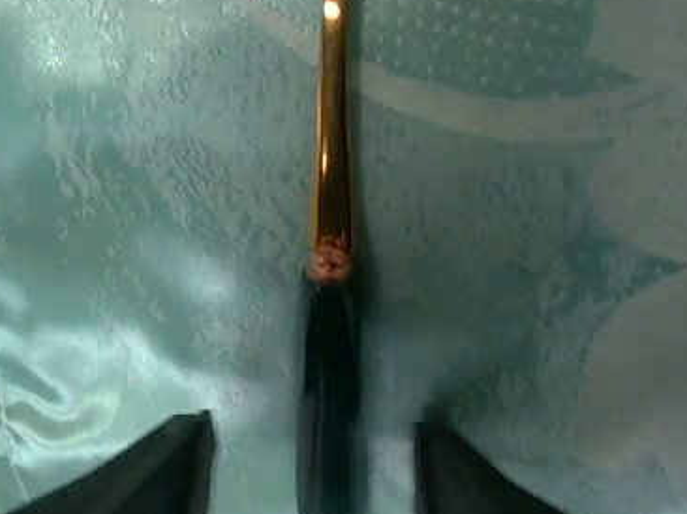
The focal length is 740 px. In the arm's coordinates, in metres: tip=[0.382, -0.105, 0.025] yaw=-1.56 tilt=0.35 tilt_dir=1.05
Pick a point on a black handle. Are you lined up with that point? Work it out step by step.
Black handle: pixel (327, 430)
Where the gripper would land: (309, 434)
Offset right in the picture ≈ 0.003 m
Offset up in the picture ≈ 0.002 m
Picture right, in the arm's axes = (cos(yaw), sin(yaw)) = (cos(-1.56), sin(-1.56)) = (0.011, -1.000)
Picture up, in the arm's axes = (-sin(yaw), cos(yaw)) = (1.000, 0.011)
Move = offset right × picture right + offset up × picture up = 0.003 × (0.011, -1.000) + 0.002 × (1.000, 0.011) = (0.002, -0.003) m
New position = tip + move = (0.382, -0.105) + (0.002, -0.003) = (0.384, -0.108) m
Distance to move = √(0.002² + (-0.003)²) = 0.004 m
Lined up (within 0.02 m)? 0.004 < 0.02, so yes
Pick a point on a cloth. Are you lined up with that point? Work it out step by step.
Cloth: pixel (648, 117)
Where the gripper would land: (309, 434)
Offset right in the picture ≈ 0.047 m
Offset up in the picture ≈ 0.071 m
Picture right, in the arm's axes = (cos(yaw), sin(yaw)) = (cos(-1.56), sin(-1.56)) = (0.011, -1.000)
Picture up, in the arm's axes = (-sin(yaw), cos(yaw)) = (1.000, 0.011)
Move = offset right × picture right + offset up × picture up = 0.047 × (0.011, -1.000) + 0.071 × (1.000, 0.011) = (0.072, -0.046) m
New position = tip + move = (0.382, -0.105) + (0.072, -0.046) = (0.454, -0.151) m
Distance to move = √(0.072² + (-0.046)²) = 0.085 m
Lined up (within 0.02 m)? 0.085 ≥ 0.02, so no
